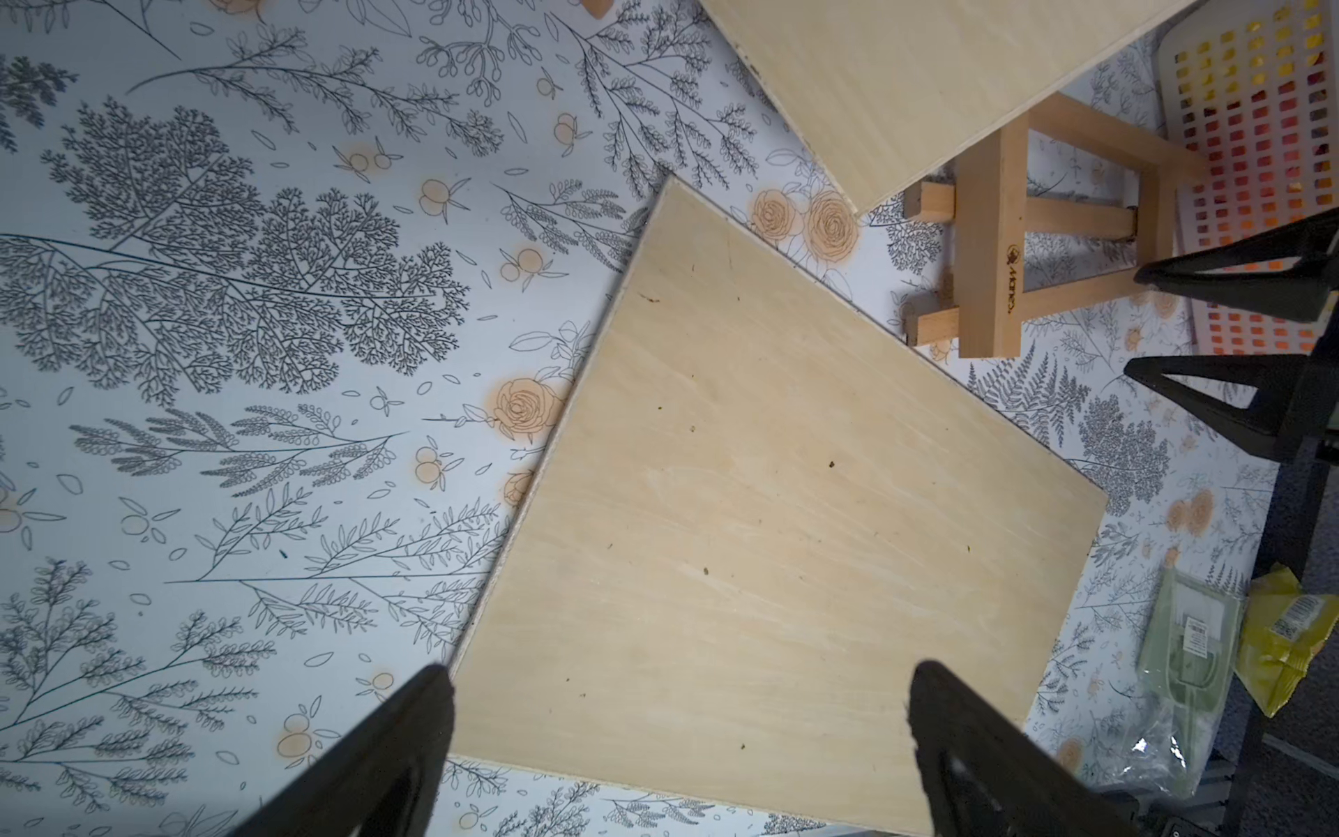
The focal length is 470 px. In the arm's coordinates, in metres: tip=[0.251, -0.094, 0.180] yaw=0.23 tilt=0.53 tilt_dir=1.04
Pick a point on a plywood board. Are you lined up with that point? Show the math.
Plywood board: pixel (792, 521)
Spot straight below the gripper: (560, 492)
Error right in the picture ≈ 0.141 m
Error up in the picture ≈ -0.030 m
Picture right, in the arm's axes = (cos(yaw), sin(yaw)) = (cos(0.23), sin(0.23)) = (0.974, 0.228)
Picture up, in the arm's axes = (-sin(yaw), cos(yaw)) = (-0.228, 0.974)
Move = error right * picture right + error up * picture up = 0.141 * (0.974, 0.228) + (-0.030) * (-0.228, 0.974) = (0.144, 0.003) m
Goal = tip + move = (0.251, -0.094) + (0.144, 0.003) = (0.395, -0.091) m
Length of the move = sqrt(0.144^2 + 0.003^2) = 0.144 m
Lined up (within 0.02 m)? 0.144 >= 0.02, so no
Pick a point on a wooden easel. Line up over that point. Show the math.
Wooden easel: pixel (987, 207)
Spot straight below the gripper: (560, 492)
Error right in the picture ≈ 0.249 m
Error up in the picture ≈ 0.148 m
Picture right, in the arm's axes = (cos(yaw), sin(yaw)) = (cos(0.23), sin(0.23)) = (0.974, 0.228)
Picture up, in the arm's axes = (-sin(yaw), cos(yaw)) = (-0.228, 0.974)
Move = error right * picture right + error up * picture up = 0.249 * (0.974, 0.228) + 0.148 * (-0.228, 0.974) = (0.209, 0.201) m
Goal = tip + move = (0.251, -0.094) + (0.209, 0.201) = (0.460, 0.107) m
Length of the move = sqrt(0.209^2 + 0.201^2) = 0.290 m
Lined up before the move (within 0.02 m)? 0.290 >= 0.02, so no
